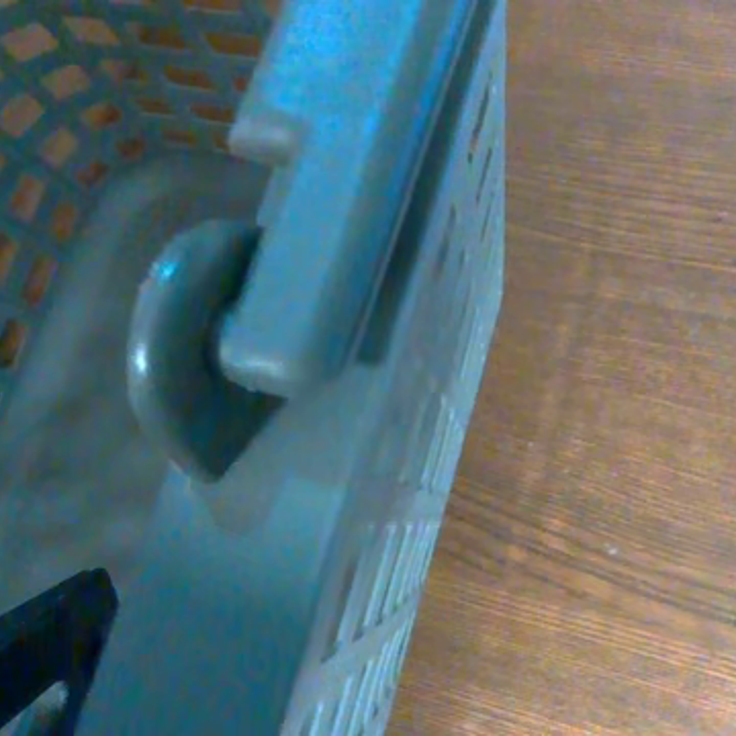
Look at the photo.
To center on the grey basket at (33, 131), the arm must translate left.
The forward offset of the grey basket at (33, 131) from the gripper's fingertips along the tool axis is 26.3 centimetres.
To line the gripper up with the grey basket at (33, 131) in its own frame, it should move 20.2 centimetres to the left and 3.6 centimetres up.
